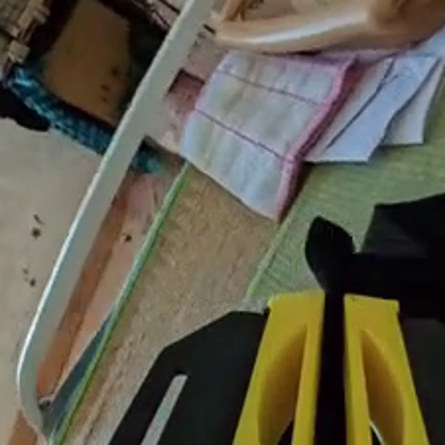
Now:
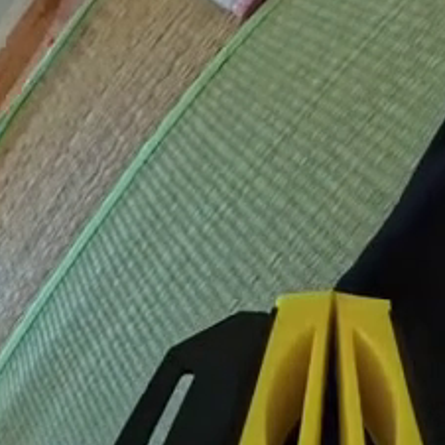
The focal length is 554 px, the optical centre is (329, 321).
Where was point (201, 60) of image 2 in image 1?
[256, 258]
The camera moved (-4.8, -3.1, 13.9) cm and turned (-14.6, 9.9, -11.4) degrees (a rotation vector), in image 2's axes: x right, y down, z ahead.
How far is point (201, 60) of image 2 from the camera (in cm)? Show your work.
Same point in image 1: (256, 258)
Lens distortion: too large to triangulate
Depth by eye ≈ 46.2 cm
